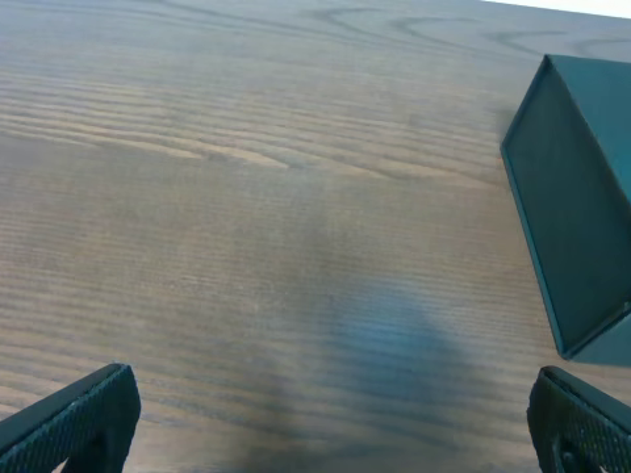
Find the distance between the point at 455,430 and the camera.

Around 20.2 cm.

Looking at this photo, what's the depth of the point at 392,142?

33.7 cm, roughly.

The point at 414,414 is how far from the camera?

About 20.6 cm from the camera.

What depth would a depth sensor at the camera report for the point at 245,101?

35.9 cm or so.

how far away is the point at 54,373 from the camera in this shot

About 21.0 cm.

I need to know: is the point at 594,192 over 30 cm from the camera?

No

